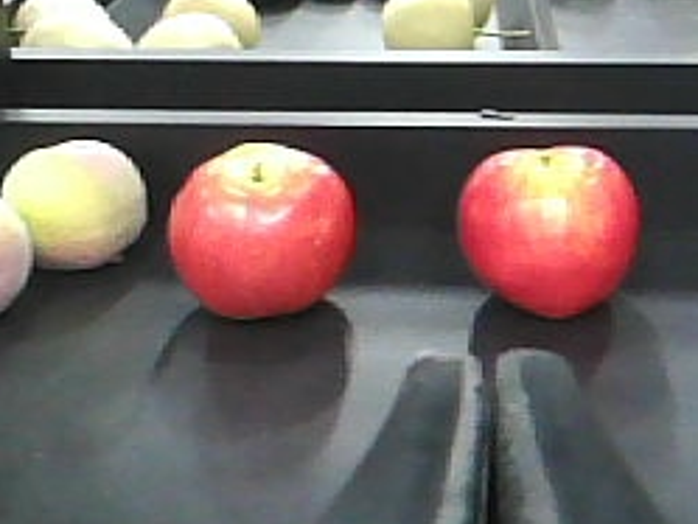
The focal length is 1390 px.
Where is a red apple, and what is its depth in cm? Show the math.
Location: (550, 217)
Edges: (461, 232), (637, 232)
Size in pixels = 637 - 461 = 176 px
True size ≈ 9.4 cm
Depth = focal length * true size / size in pixels = 1390 * 9.4 / 176 = 74.2 cm
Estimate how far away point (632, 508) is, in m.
0.090
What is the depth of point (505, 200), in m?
0.729
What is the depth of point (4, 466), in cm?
62.7
